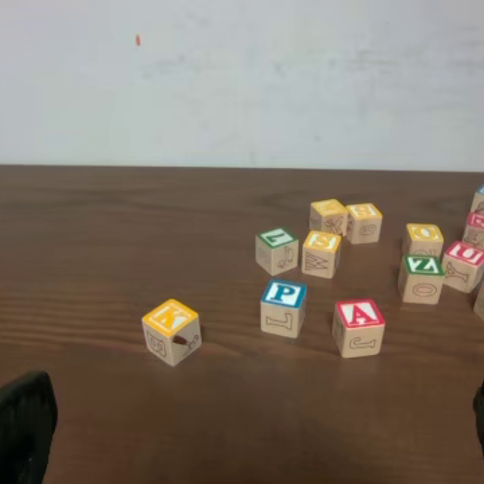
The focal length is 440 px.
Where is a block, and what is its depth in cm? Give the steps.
Pixel: (171, 321)
Edge pixels: (148, 349), (196, 313)
Apparent size = √((196 − 148)² + (349 − 313)²) = 60 px
Real size ≈ 4.5 cm
Distance = focal length × real size ÷ apparent size = 440 × 4.5 ÷ 60 = 33.0 cm
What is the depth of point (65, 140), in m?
0.617
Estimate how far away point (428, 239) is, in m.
0.401
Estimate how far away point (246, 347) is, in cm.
33.0
